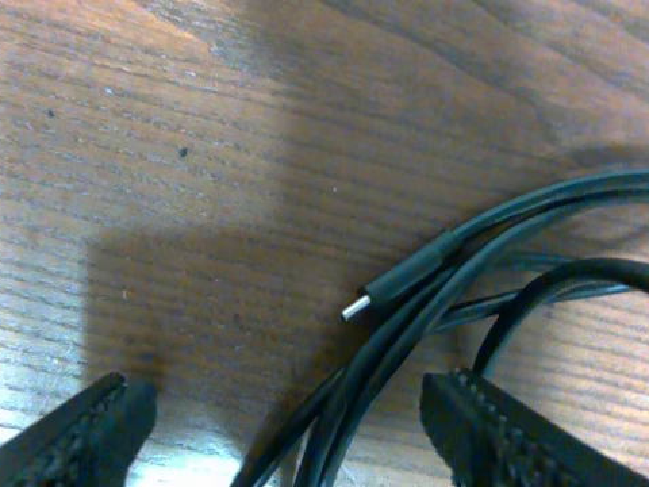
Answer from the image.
Q: From where this photo was taken, how far away is the spot at (386, 371)?
(A) 1.9 in (B) 4.0 in
A: B
Q: From where this photo was taken, how far away is the spot at (73, 91)?
(A) 2.2 in (B) 1.4 in (C) 0.9 in (D) 3.5 in
A: D
Q: From where this photo was taken, how far away is the spot at (164, 457)?
(A) 11.7 in (B) 3.8 in (C) 2.1 in (D) 6.6 in
A: B
Q: From where this photo was taken, how far away is the spot at (8, 298)?
(A) 5.5 in (B) 1.4 in (C) 3.5 in (D) 2.2 in
A: C
